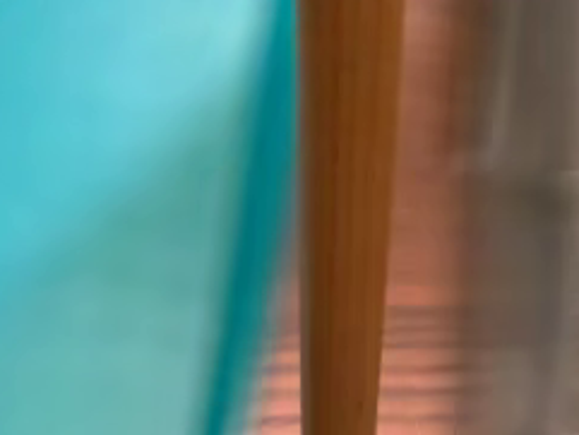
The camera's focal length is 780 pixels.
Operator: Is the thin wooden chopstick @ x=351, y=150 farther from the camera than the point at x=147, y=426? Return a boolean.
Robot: false
